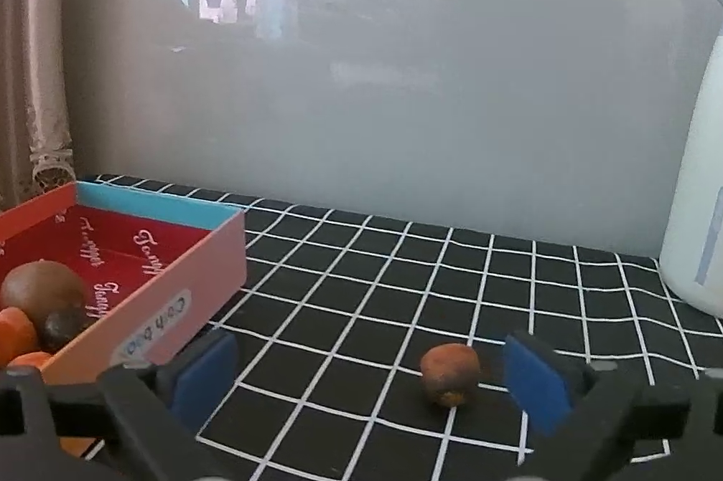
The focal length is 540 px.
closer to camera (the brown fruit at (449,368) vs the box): the brown fruit
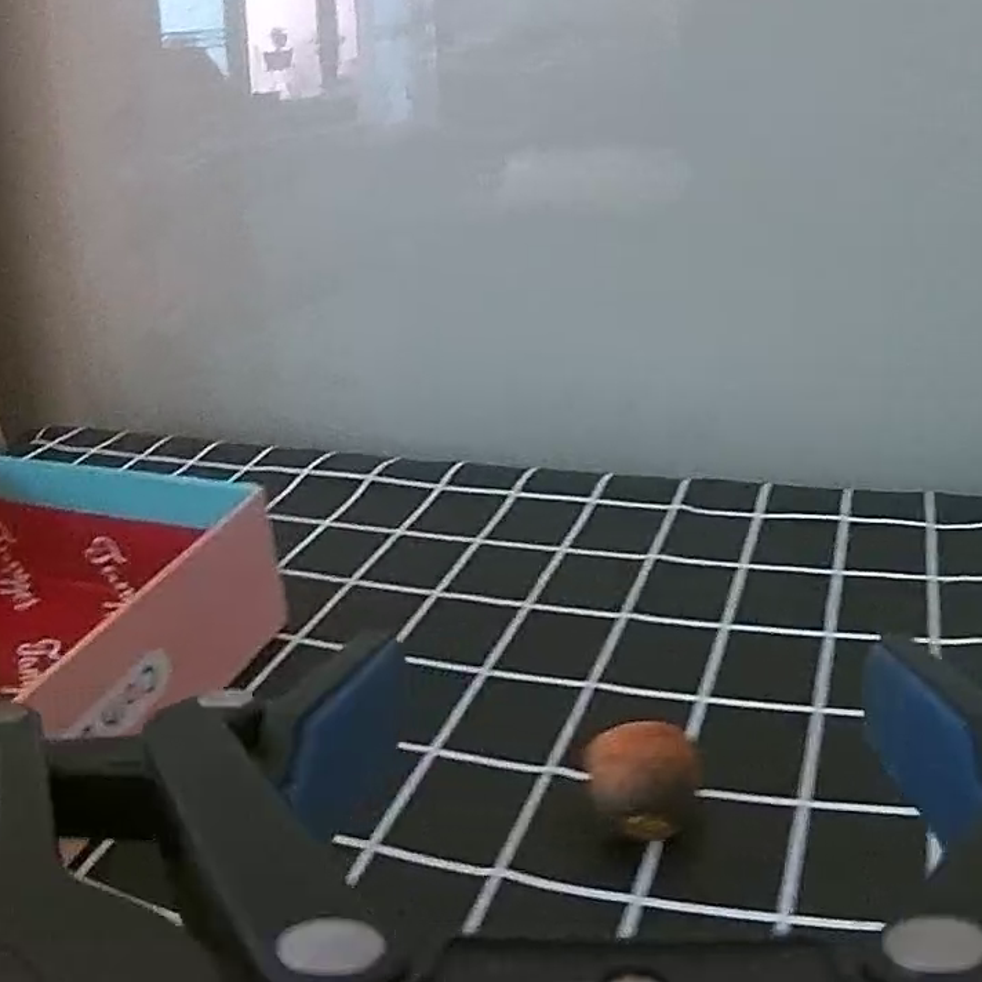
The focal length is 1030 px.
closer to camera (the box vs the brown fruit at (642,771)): the brown fruit
